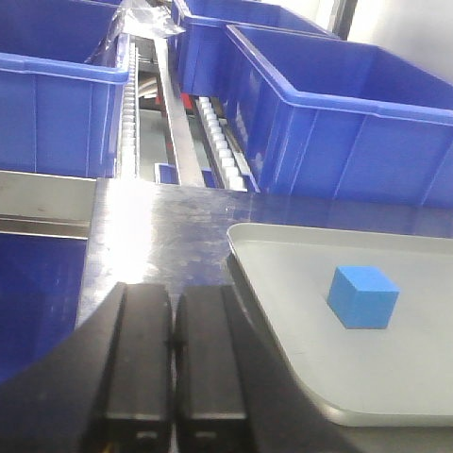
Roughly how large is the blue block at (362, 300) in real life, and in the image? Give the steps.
Real size ≈ 4.8 cm
Endpoints: (362, 328), (364, 266)
Size in pixels = sqrt((364 - 362)^2 + (328 - 266)^2) = 62 px
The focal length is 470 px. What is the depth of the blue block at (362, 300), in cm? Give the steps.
Distance = focal length * real size / size in pixels = 470 * 4.8 / 62 = 36.4 cm
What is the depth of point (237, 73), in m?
0.85
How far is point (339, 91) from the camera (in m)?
0.99
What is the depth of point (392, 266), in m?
0.47
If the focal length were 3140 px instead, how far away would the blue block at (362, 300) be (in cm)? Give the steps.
Distance = focal length * real size / size in pixels = 3140 * 4.8 / 62 = 243.1 cm
